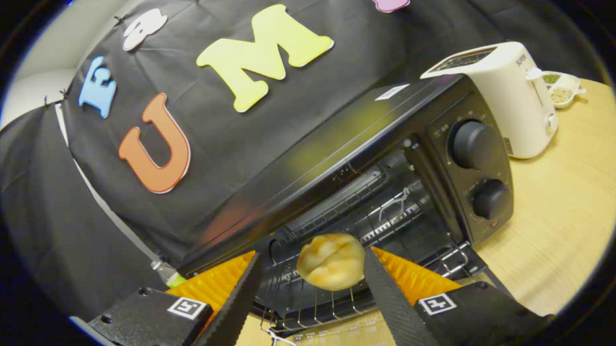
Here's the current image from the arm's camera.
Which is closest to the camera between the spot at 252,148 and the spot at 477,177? spot at 477,177
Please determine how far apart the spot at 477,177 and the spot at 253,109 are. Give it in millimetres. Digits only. 543
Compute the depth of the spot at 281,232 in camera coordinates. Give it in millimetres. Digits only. 360
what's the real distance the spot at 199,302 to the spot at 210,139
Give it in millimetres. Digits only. 572
